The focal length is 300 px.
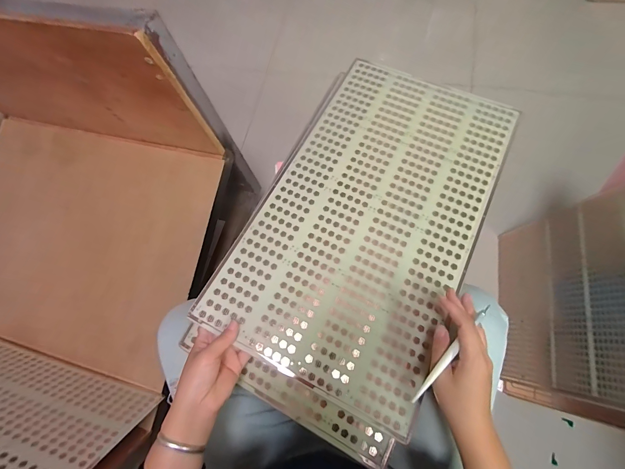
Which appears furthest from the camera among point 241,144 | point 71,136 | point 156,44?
point 241,144

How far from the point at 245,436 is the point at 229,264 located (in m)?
0.267

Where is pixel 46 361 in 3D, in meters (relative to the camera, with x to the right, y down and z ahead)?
(-0.541, 0.258, 0.601)

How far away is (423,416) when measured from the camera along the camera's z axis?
0.408 m

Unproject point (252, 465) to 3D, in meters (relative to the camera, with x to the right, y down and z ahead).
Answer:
(-0.090, 0.347, 0.443)

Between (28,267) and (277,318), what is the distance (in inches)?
24.56

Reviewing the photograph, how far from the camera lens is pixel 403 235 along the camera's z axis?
0.459 meters

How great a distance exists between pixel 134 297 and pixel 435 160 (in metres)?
0.630

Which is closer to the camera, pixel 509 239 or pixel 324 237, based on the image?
pixel 324 237

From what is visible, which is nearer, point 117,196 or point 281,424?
point 281,424

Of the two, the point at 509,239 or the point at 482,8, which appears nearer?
the point at 509,239

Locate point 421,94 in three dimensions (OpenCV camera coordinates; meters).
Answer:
(0.205, -0.264, 0.558)

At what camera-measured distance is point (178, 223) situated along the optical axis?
24.38 inches

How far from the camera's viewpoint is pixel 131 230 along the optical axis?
0.633 m

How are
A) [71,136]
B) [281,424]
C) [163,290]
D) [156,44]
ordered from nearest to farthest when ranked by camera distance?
[156,44] < [281,424] < [163,290] < [71,136]

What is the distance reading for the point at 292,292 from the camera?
433mm

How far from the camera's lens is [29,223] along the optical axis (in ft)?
2.189

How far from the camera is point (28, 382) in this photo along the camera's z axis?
53.8 centimetres

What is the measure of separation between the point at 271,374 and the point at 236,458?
14.5cm

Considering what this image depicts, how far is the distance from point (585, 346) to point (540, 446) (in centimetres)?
35.9

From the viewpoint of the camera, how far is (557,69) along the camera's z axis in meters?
1.260

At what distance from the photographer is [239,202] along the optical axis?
75.9 centimetres

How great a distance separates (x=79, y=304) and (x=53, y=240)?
0.535ft
